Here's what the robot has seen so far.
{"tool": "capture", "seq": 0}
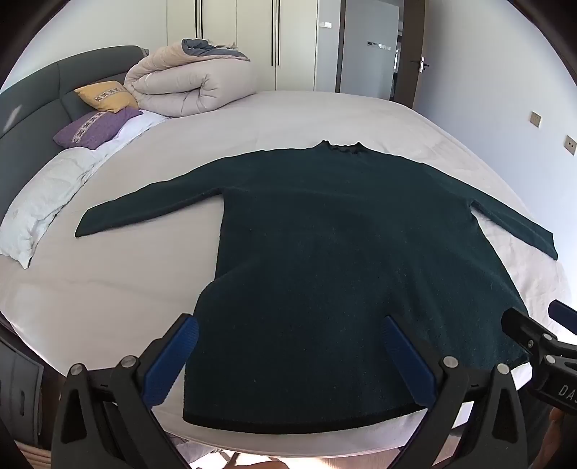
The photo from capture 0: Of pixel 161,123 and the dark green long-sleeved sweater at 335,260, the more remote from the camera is pixel 161,123.
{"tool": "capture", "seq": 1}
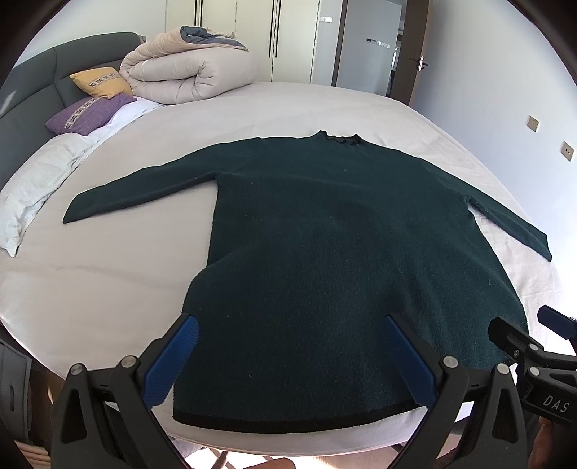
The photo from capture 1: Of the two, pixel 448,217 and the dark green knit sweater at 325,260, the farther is pixel 448,217.
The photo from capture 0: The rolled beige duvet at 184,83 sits 746 millimetres from the camera.
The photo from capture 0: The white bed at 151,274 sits 251 millimetres from the camera.
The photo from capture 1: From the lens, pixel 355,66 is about 2532 millimetres away.
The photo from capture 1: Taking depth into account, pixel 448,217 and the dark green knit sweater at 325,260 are 256 millimetres apart.
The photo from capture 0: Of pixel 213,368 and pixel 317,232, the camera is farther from pixel 317,232.
